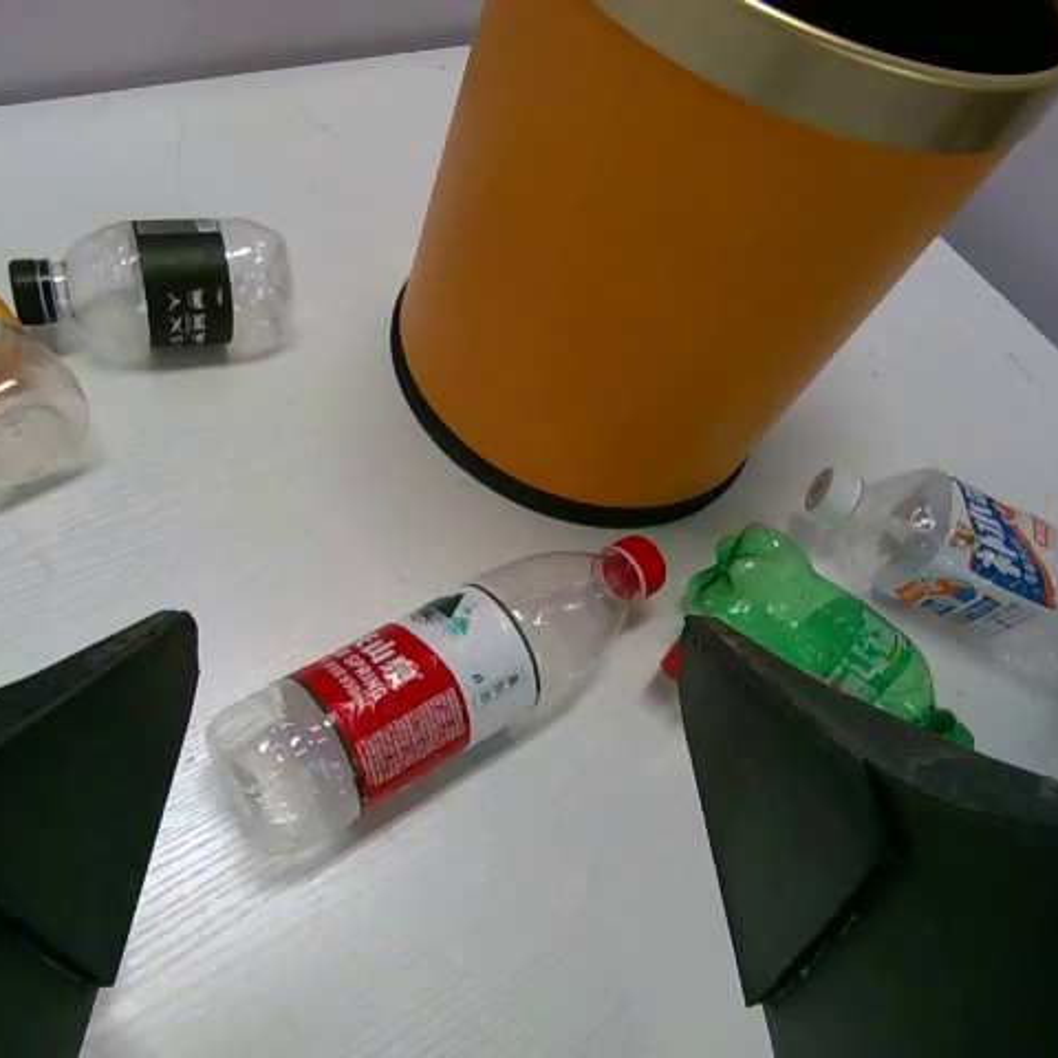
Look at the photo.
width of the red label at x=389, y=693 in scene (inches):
1.9
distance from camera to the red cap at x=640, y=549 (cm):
42.3
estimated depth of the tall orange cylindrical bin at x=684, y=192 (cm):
31.1
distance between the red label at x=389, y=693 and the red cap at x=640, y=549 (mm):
156
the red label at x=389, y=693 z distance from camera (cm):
33.3
